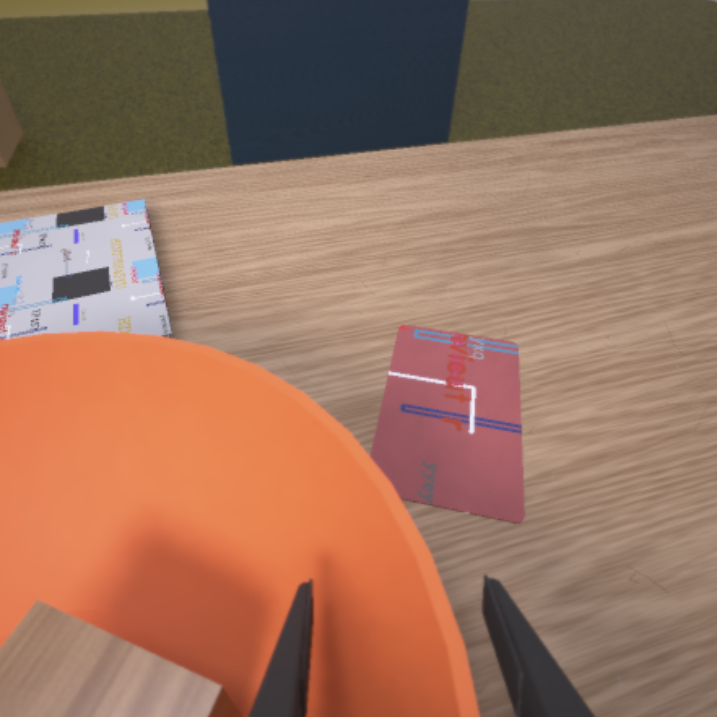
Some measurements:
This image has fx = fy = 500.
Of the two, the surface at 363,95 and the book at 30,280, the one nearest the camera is the book at 30,280.
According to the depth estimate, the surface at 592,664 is 5.6in from the camera.
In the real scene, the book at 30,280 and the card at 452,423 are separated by 8.1in, point to point.
